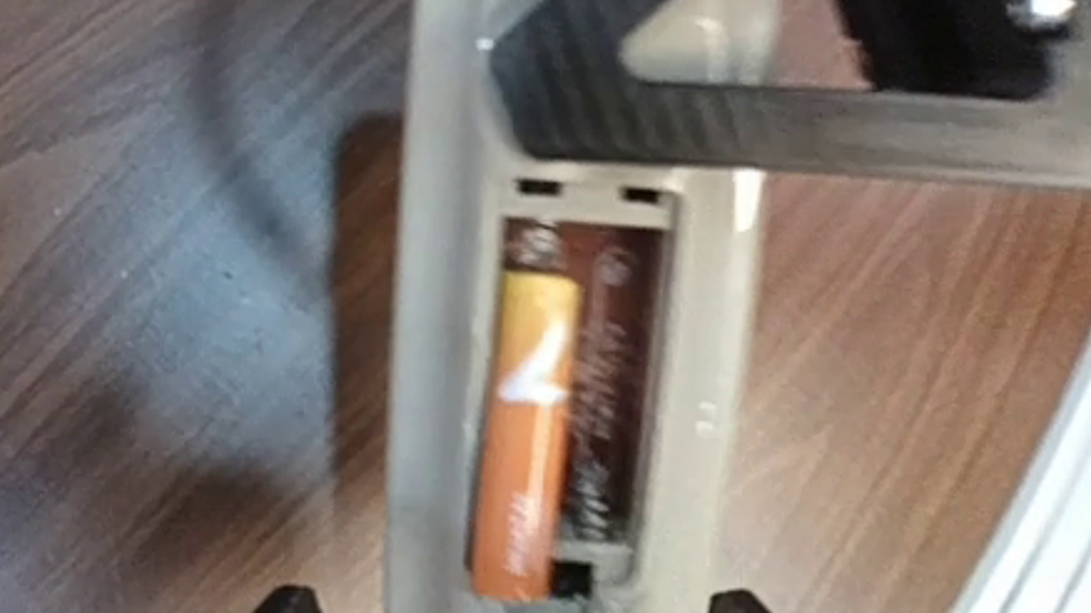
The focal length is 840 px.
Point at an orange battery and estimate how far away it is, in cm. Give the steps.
Location: (514, 519)
Edge pixels: (489, 410), (568, 419)
Size in the image = √((568 − 489)² + (419 − 410)²) = 80 px
Physical size ≈ 1.0 cm
Distance from the camera = focal length × physical size ÷ size in the image = 840 × 1.0 ÷ 80 = 10.5 cm
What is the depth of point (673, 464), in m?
0.11
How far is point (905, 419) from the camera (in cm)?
23.2
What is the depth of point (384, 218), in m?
0.20
